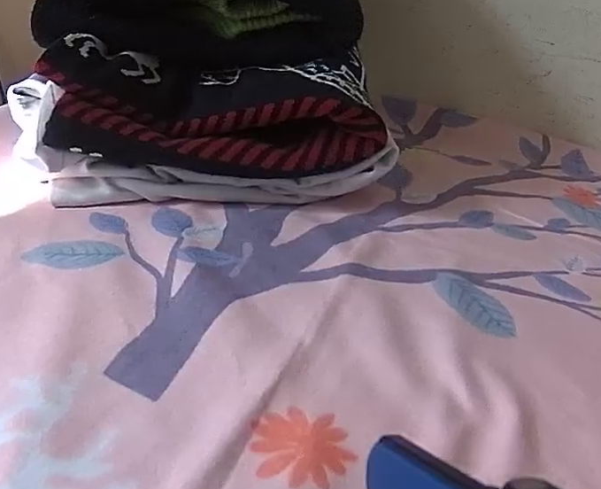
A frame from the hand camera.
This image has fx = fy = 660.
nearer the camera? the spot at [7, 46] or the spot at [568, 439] The spot at [568, 439]
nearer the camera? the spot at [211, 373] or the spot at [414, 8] The spot at [211, 373]
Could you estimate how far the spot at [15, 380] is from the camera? ~211 mm
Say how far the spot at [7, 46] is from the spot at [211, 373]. ~475 mm
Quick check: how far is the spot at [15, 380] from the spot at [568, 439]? ~190 mm
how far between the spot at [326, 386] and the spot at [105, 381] ~75 mm
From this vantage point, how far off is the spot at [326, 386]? ~223 mm
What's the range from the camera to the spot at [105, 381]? ~216 mm
